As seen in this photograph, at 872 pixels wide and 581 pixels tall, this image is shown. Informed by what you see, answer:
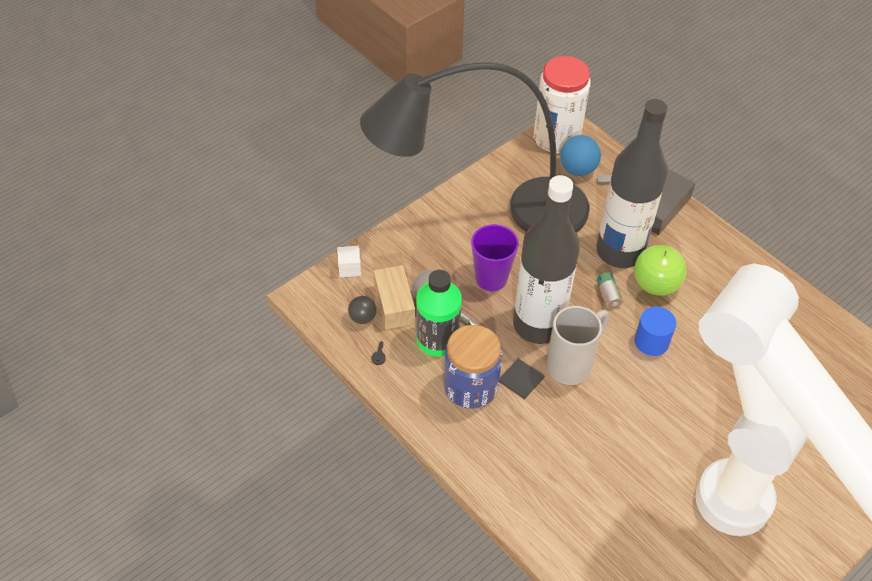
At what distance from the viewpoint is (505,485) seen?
138.1 cm

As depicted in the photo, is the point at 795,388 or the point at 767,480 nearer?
the point at 795,388

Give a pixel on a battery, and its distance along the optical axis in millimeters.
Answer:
(609, 290), 1546 millimeters

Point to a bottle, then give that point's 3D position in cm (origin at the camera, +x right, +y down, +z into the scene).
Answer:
[634,192], at (28.0, -13.9, 146.7)

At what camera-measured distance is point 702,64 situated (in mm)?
3291

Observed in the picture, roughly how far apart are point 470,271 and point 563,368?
238 millimetres

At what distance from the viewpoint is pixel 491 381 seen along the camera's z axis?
1405 millimetres

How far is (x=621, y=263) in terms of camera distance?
1595 millimetres

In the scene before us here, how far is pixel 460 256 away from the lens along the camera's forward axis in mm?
1613

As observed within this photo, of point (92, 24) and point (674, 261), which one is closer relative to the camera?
point (674, 261)

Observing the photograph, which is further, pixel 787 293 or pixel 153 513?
pixel 153 513

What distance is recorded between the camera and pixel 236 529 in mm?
2329

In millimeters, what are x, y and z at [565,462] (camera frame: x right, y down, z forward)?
(175, 232, 1402)

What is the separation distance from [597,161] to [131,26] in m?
2.188

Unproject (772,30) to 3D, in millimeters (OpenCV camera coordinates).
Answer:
(1100, -851, 3398)

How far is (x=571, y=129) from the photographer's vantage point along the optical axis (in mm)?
1702

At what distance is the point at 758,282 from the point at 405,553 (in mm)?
1406

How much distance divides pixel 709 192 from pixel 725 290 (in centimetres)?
193.4

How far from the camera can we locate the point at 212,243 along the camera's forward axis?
2.823 metres
